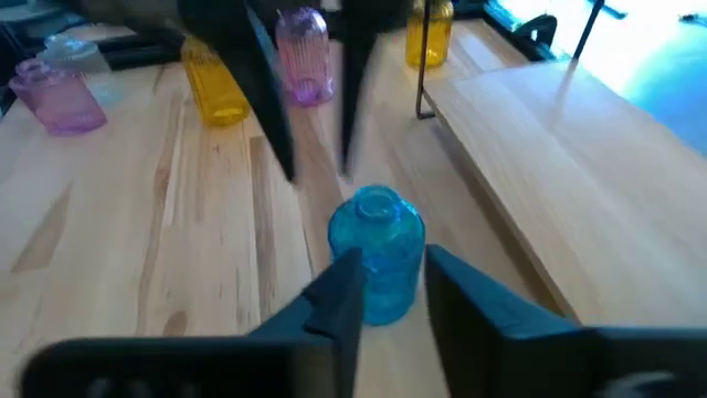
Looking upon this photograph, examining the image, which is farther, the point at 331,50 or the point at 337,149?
the point at 331,50

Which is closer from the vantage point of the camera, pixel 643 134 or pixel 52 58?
pixel 643 134

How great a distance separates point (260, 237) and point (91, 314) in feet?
0.47

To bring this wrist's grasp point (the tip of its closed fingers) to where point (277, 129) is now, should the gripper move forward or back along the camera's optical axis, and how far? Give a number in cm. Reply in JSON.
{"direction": "forward", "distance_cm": 5.2}

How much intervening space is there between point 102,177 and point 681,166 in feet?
1.88

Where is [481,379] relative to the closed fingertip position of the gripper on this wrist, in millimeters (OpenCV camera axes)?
(12, 15, -43)

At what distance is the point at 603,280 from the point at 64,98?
0.57 metres

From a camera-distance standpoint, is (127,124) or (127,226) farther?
(127,124)

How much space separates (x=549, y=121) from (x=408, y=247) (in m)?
0.24

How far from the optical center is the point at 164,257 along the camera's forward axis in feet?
1.05

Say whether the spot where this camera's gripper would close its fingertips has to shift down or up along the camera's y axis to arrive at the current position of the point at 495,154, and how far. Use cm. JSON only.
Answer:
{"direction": "up", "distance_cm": 6.0}

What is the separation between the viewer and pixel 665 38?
7.896ft

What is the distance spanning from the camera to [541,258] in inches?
10.16

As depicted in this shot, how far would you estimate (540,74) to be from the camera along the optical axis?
0.42 meters

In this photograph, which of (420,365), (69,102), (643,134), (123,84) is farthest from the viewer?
(123,84)

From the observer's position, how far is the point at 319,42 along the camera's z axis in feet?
1.38

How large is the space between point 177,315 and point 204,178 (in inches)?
6.08

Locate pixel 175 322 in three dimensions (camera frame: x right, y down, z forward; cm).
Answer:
(-14.6, 9.6, 28.0)

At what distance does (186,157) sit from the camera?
1.334ft

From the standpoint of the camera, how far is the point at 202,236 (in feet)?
1.10

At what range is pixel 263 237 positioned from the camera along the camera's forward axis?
33.1 centimetres

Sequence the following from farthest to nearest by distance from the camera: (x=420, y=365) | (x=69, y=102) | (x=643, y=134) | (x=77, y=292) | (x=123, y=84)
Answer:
(x=123, y=84)
(x=69, y=102)
(x=643, y=134)
(x=77, y=292)
(x=420, y=365)

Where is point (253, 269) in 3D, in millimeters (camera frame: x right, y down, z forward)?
(-92, 60, 309)

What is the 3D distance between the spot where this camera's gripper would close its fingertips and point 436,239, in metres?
0.22

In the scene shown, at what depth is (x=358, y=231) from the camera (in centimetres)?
21.9

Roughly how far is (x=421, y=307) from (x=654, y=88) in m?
2.46

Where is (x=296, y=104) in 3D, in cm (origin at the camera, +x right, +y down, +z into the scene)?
(-8.2, -12.2, 46.1)
